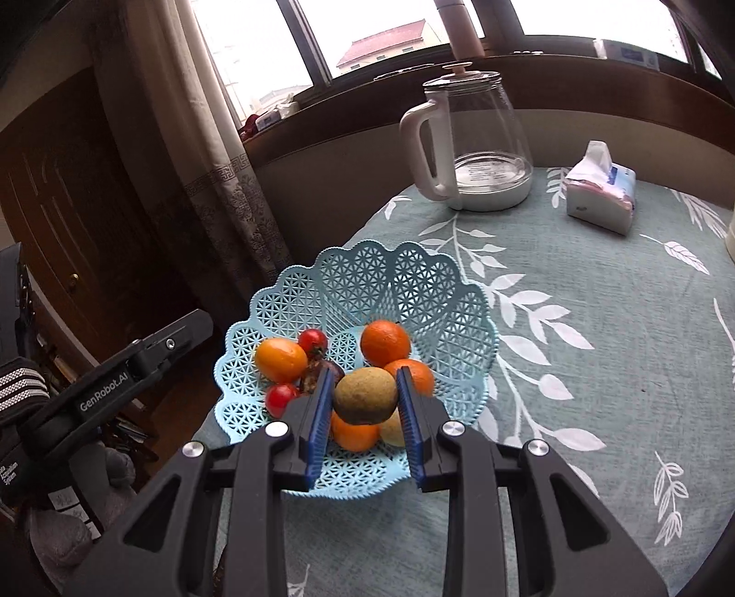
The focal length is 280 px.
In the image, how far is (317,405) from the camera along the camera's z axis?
0.092 meters

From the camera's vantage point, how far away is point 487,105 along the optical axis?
26.7 cm

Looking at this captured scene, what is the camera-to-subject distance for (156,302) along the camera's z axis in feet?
4.279

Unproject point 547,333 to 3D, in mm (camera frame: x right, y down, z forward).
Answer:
(150, 25, 197)

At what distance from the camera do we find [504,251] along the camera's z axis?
0.278 metres

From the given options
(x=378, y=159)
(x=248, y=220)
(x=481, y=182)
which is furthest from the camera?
(x=248, y=220)

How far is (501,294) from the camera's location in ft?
0.793

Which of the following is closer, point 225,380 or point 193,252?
point 225,380

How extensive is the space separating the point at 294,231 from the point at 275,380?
873 millimetres

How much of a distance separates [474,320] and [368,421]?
118 mm

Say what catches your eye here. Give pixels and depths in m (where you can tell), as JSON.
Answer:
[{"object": "tissue pack", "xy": [602, 188]}, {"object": "brownish kiwi", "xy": [365, 396], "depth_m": 0.108}, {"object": "white handle", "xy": [442, 145], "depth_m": 0.312}, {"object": "light blue lattice basket", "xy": [441, 294], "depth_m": 0.227}]

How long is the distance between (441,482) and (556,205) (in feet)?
1.275

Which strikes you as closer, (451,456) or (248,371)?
(451,456)

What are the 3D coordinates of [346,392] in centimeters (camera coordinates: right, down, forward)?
(-0.8, 3.6, 11.0)

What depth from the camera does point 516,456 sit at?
6.7 cm

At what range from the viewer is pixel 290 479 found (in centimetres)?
6.4

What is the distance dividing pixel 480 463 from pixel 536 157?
0.594 metres

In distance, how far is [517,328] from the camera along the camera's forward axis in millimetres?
213
